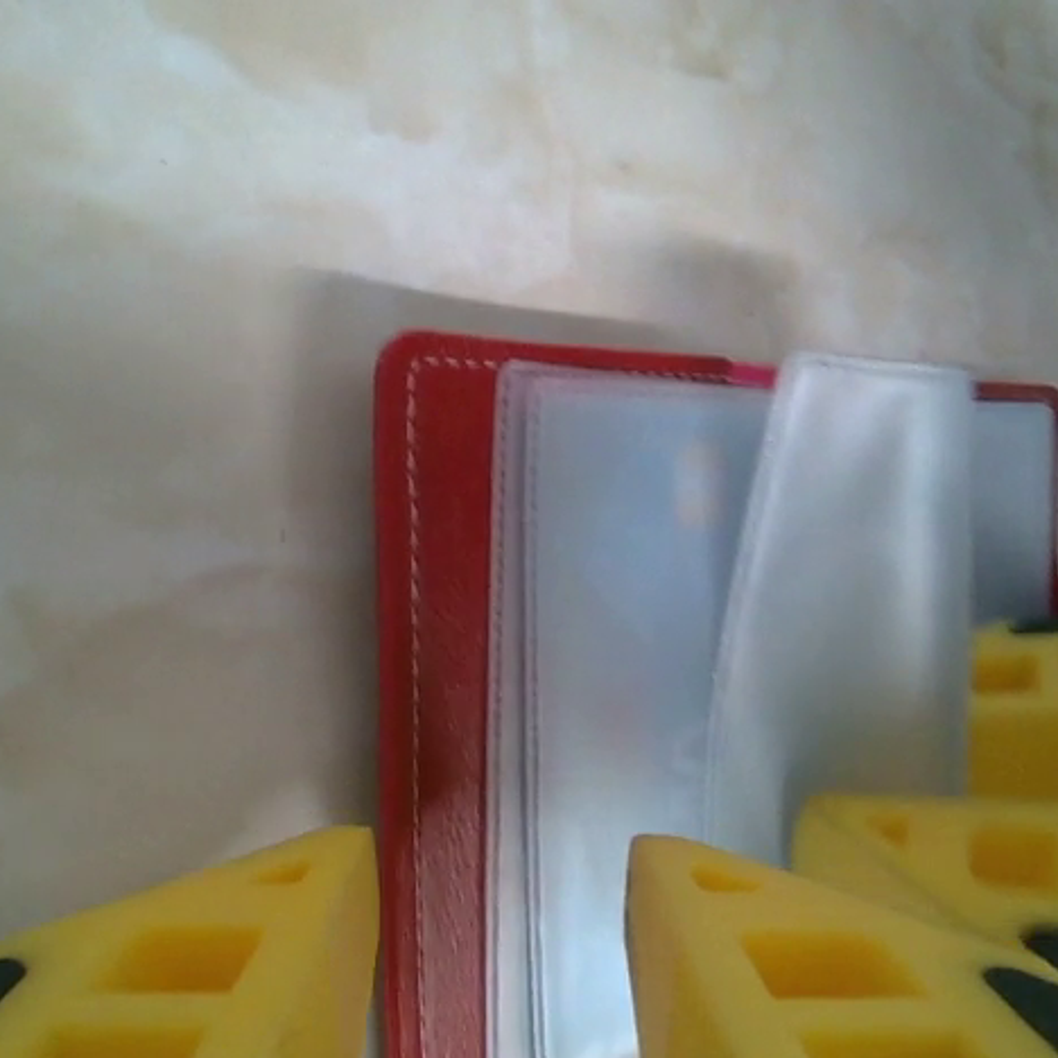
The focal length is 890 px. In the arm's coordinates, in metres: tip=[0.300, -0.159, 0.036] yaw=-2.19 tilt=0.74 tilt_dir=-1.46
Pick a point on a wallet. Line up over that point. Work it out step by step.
Wallet: pixel (548, 473)
Spot straight below the gripper: (425, 834)
Offset right in the picture ≈ 0.015 m
Offset up in the picture ≈ 0.045 m
Picture right, in the arm's axes = (cos(yaw), sin(yaw)) = (cos(-2.19), sin(-2.19)) = (-0.580, -0.814)
Picture up, in the arm's axes = (-sin(yaw), cos(yaw)) = (0.814, -0.580)
Move = offset right × picture right + offset up × picture up = 0.015 × (-0.580, -0.814) + 0.045 × (0.814, -0.580) = (0.028, -0.038) m
Goal = tip + move = (0.300, -0.159) + (0.028, -0.038) = (0.328, -0.197) m
Length of the move = √(0.028² + (-0.038)²) = 0.047 m
Already lined up (within 0.02 m)? 0.047 ≥ 0.02, so no
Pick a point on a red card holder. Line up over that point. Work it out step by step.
Red card holder: pixel (432, 378)
Spot straight below the gripper: (425, 834)
Offset right in the picture ≈ -0.001 m
Offset up in the picture ≈ 0.055 m
Picture right, in the arm's axes = (cos(yaw), sin(yaw)) = (cos(-2.19), sin(-2.19)) = (-0.580, -0.814)
Picture up, in the arm's axes = (-sin(yaw), cos(yaw)) = (0.814, -0.580)
Move = offset right × picture right + offset up × picture up = -0.001 × (-0.580, -0.814) + 0.055 × (0.814, -0.580) = (0.045, -0.031) m
Goal = tip + move = (0.300, -0.159) + (0.045, -0.031) = (0.345, -0.190) m
Length of the move = √(0.045² + (-0.031)²) = 0.055 m
Already lined up (within 0.02 m)? 0.055 ≥ 0.02, so no
